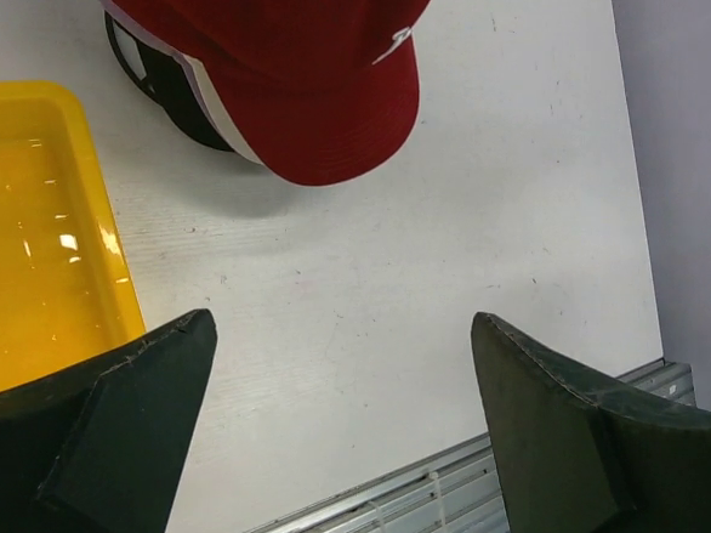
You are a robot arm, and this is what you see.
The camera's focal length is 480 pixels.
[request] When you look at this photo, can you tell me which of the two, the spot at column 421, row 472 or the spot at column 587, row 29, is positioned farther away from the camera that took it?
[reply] The spot at column 587, row 29
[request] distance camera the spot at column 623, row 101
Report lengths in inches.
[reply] 28.4 inches
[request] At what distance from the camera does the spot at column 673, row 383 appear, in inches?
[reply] 28.7 inches
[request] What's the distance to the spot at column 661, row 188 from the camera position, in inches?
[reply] 28.9 inches
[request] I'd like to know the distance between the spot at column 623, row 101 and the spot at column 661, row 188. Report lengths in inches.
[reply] 5.9 inches
